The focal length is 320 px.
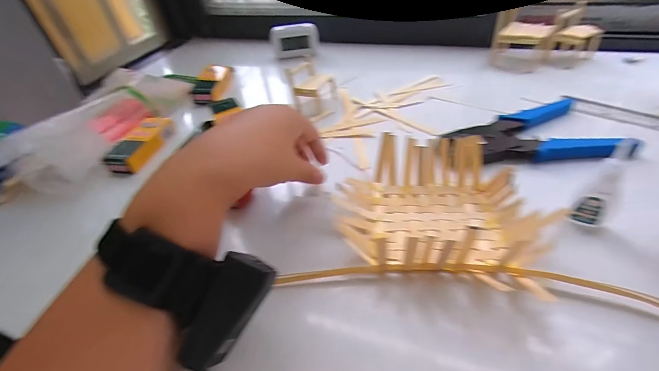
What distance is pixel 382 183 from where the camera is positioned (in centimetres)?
33.2

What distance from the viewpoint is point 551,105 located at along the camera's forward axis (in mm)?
396

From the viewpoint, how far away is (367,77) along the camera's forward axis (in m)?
0.54

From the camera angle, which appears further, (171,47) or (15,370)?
(171,47)

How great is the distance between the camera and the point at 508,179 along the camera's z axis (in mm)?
292

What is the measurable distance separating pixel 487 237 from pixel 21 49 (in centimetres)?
68.1

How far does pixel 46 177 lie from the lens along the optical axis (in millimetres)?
372

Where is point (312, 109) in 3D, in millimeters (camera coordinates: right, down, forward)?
(-25, -112, 474)

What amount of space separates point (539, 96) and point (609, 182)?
0.715 ft

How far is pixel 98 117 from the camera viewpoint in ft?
1.45

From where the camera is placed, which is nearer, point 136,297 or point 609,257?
point 136,297

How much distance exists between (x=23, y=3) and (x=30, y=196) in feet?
0.96

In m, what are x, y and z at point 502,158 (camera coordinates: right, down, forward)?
(0.187, -0.030, 0.349)

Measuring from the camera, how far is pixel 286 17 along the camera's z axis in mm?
812

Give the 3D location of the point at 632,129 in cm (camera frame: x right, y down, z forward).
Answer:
(34.3, -6.3, 36.5)

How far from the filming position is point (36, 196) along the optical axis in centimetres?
39.3

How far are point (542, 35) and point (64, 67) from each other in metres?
0.75

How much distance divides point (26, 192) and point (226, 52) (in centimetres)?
56.3

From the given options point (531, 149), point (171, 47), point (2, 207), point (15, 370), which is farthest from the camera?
point (171, 47)

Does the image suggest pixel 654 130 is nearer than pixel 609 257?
No

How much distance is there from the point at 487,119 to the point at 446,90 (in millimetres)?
95

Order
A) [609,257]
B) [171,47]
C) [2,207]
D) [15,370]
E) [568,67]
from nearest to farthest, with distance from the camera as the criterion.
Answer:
[15,370] < [609,257] < [2,207] < [568,67] < [171,47]

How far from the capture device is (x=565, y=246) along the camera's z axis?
0.27 metres
